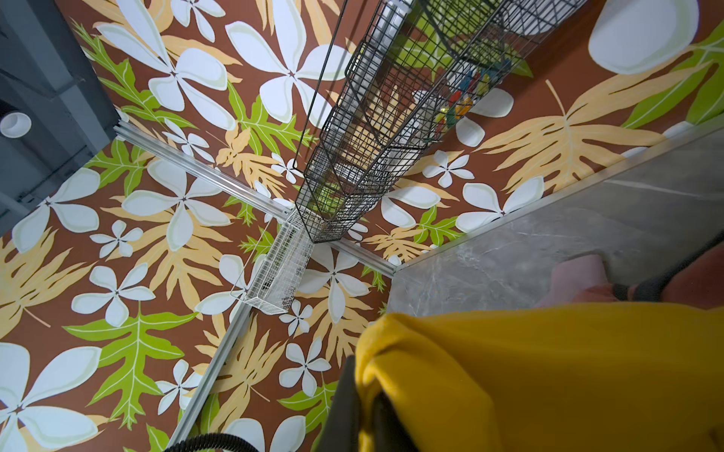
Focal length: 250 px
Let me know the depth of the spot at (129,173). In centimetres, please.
72 centimetres.
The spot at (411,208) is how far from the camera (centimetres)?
65 centimetres.
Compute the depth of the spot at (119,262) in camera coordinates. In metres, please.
0.64 metres.
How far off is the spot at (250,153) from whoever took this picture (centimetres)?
66 centimetres.
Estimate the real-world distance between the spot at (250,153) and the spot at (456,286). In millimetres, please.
598 millimetres.
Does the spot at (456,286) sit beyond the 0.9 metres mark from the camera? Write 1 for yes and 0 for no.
0
